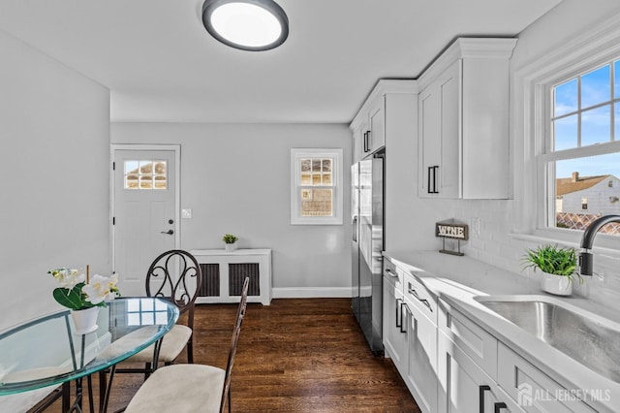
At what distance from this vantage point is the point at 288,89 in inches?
117

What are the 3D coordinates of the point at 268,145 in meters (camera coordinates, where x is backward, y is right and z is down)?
(-4.32, -0.58, -0.85)

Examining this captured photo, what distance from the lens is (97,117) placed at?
2795mm

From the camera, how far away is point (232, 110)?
12.0ft

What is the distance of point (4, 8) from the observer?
5.55 feet

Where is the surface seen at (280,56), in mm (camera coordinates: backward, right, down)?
(-2266, -217, -1098)

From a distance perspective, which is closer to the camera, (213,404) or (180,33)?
(213,404)

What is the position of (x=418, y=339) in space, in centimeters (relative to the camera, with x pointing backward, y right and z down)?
(-192, 68, 83)

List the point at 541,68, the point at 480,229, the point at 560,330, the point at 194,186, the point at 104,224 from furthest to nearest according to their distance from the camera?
the point at 194,186, the point at 104,224, the point at 480,229, the point at 541,68, the point at 560,330

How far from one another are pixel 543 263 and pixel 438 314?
59cm

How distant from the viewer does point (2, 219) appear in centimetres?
193

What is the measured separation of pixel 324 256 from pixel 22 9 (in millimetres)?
3673

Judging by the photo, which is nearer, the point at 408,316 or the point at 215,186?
the point at 408,316

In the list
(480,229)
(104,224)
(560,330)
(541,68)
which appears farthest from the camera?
(104,224)

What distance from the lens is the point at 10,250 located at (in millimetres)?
1981

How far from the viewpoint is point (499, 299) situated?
1.48 metres

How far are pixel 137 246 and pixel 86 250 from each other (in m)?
1.64

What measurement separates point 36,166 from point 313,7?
2148 millimetres

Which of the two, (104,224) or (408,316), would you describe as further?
(104,224)

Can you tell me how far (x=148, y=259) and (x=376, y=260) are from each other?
319 centimetres

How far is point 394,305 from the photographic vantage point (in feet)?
7.88

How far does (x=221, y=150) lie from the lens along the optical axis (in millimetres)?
4301

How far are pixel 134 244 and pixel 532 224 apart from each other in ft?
14.5
